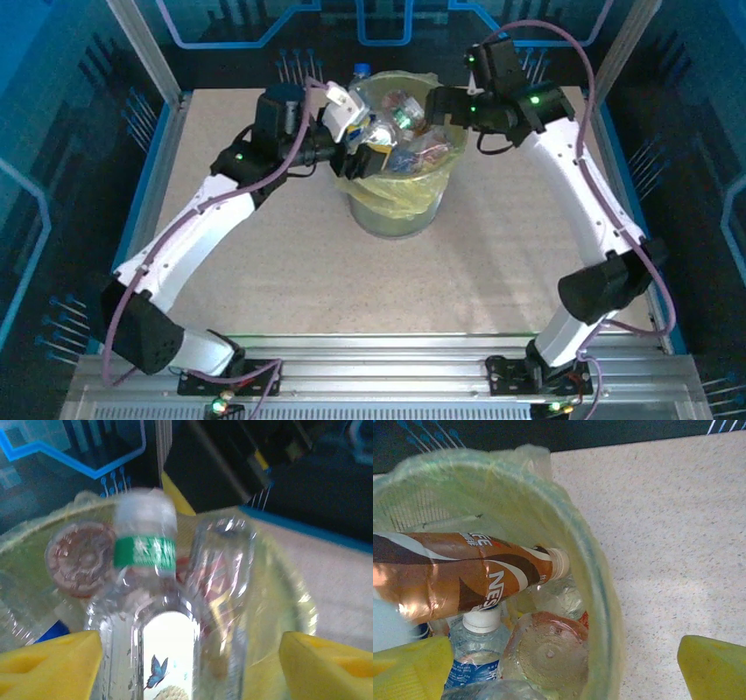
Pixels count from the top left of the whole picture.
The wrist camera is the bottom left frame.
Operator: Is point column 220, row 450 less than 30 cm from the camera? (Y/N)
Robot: Y
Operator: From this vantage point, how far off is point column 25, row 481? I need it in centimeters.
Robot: 43.6 cm
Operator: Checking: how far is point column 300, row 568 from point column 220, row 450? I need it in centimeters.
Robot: 51.8 cm
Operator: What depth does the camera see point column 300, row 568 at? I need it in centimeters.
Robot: 56.3 cm
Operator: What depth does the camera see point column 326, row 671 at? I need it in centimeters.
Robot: 6.5 cm
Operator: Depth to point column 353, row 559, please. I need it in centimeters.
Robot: 58.9 cm
